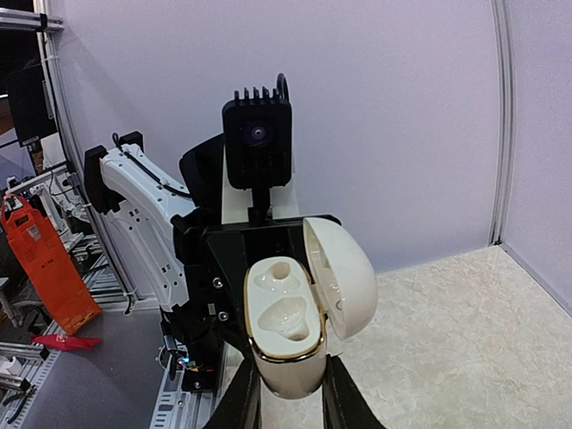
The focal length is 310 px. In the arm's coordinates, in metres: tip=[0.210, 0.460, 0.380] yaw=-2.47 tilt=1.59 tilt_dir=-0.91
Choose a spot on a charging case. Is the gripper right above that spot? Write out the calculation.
Charging case: at (289, 307)
Going straight down, the gripper lands at: (290, 370)
Error right in the image ≈ 0.004 m
Error up in the image ≈ 0.005 m
Image right, in the arm's axes = (cos(yaw), sin(yaw)) = (cos(-2.47), sin(-2.47)) = (-0.783, -0.622)
Image up, in the arm's axes = (-sin(yaw), cos(yaw)) = (0.622, -0.783)
Move = error right · image right + error up · image up = 0.004 · (-0.783, -0.622) + 0.005 · (0.622, -0.783) = (0.000, -0.006) m
Target = tip + move = (0.210, 0.460) + (0.000, -0.006) = (0.210, 0.454) m
Distance to move = √(0.000² + (-0.006)²) = 0.006 m
Lined up (within 0.02 m)? 0.006 < 0.02, so yes
